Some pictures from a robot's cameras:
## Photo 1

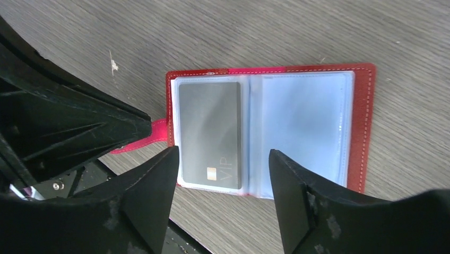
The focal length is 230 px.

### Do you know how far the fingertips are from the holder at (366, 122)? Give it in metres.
0.102

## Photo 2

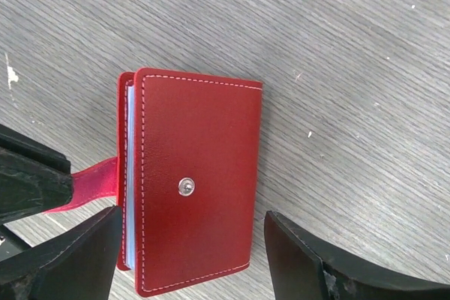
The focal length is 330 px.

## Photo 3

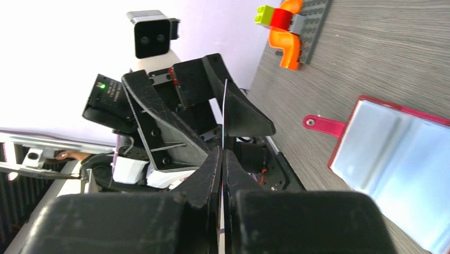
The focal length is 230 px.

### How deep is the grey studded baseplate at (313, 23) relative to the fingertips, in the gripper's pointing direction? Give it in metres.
0.305

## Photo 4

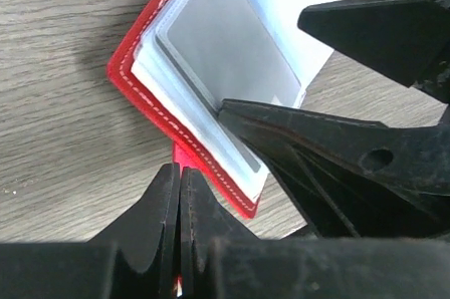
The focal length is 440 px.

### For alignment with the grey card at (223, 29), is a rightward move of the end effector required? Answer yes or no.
Yes.

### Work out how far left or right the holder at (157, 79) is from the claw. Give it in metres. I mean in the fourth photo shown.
left 0.008

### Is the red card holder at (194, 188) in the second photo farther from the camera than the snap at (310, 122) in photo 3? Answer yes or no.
No.

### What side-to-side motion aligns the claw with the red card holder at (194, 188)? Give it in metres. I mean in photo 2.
right 0.002

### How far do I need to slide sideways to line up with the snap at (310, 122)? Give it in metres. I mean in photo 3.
right 0.118

